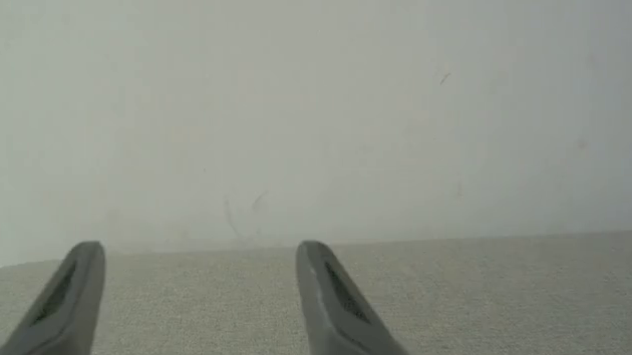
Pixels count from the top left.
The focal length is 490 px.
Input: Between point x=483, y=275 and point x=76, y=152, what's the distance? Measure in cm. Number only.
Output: 43.6
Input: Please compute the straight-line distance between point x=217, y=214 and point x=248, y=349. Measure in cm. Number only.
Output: 30.2
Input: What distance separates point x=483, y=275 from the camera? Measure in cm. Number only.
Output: 36.8
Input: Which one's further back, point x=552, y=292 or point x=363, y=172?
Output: point x=363, y=172
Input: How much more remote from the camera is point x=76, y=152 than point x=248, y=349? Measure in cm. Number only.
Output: 22.8
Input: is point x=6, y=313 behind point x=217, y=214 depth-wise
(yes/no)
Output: no
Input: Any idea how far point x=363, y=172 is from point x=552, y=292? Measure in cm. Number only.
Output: 27.7
